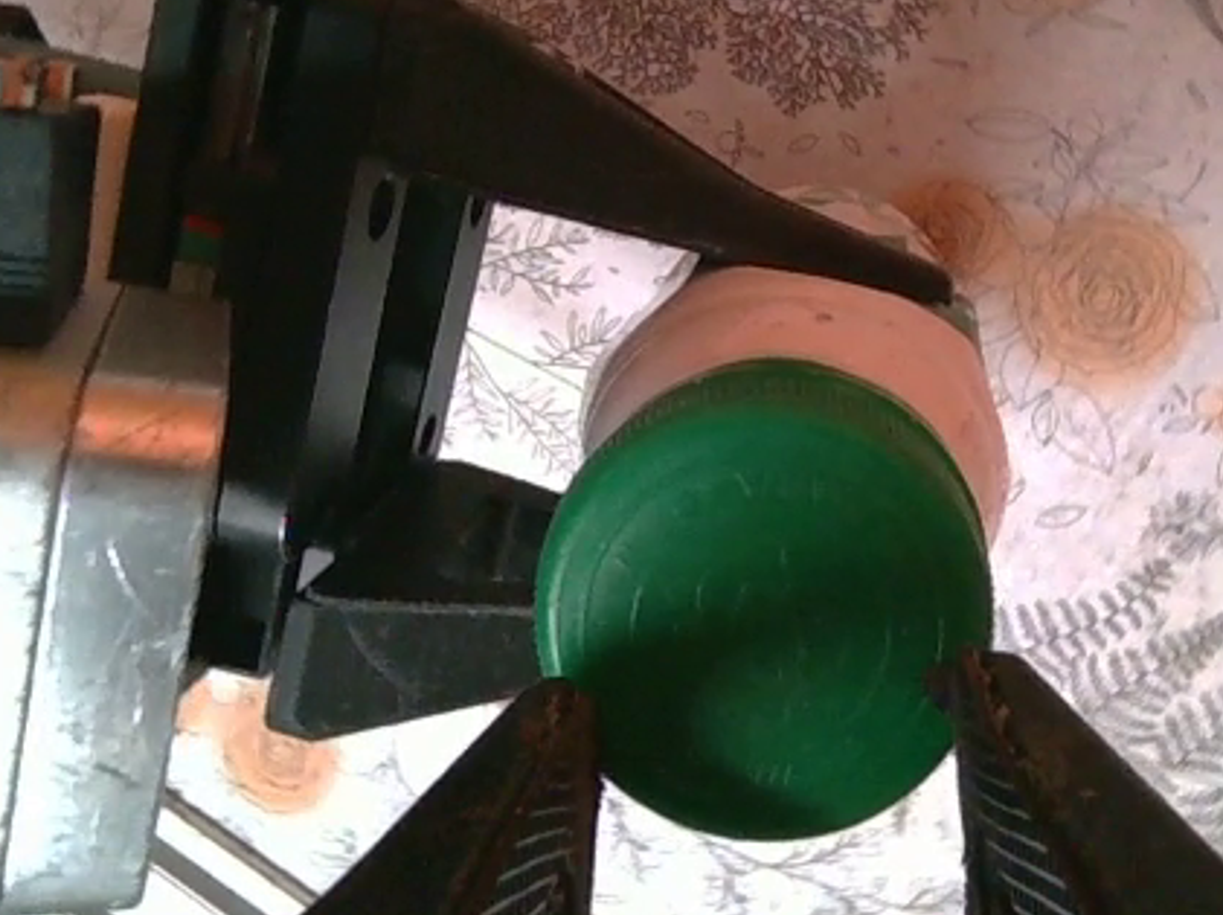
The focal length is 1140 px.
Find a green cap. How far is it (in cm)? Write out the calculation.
Pixel: (762, 564)
Edge pixels: (651, 406), (893, 803)
Size in pixels = sqrt((893 - 651)^2 + (803 - 406)^2) = 465 px
Physical size ≈ 4.0 cm
Distance = focal length * physical size / size in pixels = 1140 * 4.0 / 465 = 9.8 cm
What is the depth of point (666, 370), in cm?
11.7
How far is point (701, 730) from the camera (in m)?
0.096
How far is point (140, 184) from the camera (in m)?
0.129
